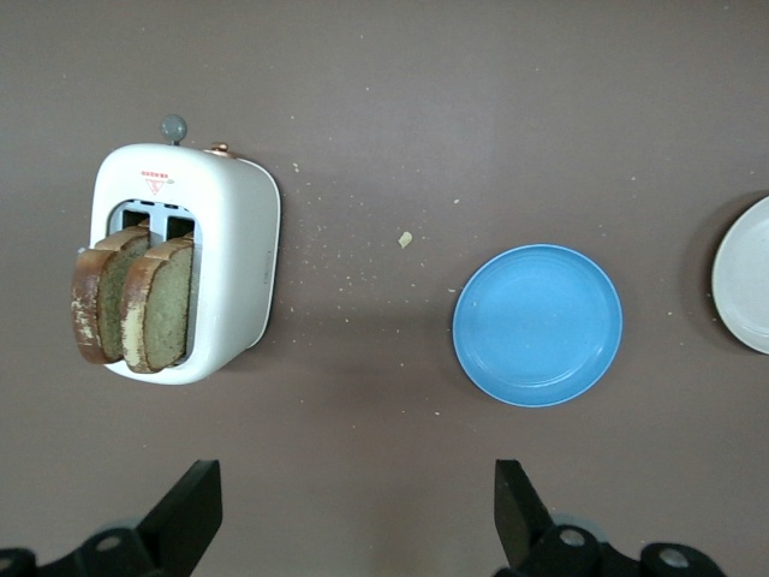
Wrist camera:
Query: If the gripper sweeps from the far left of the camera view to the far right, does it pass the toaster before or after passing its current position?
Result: before
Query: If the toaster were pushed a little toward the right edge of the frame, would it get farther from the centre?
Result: no
